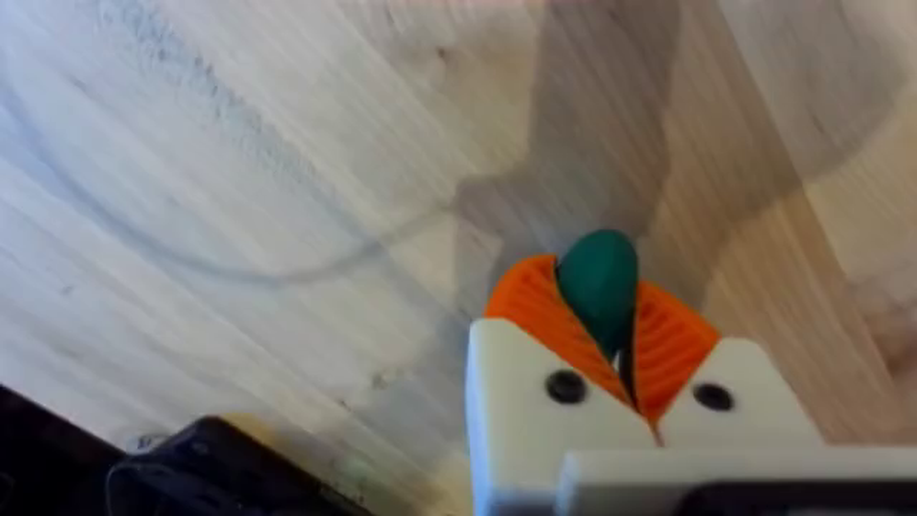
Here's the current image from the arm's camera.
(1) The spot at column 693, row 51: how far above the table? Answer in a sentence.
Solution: The spot at column 693, row 51 is 0 mm above the table.
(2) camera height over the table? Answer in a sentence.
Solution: The lens's height over the table is 179 mm.
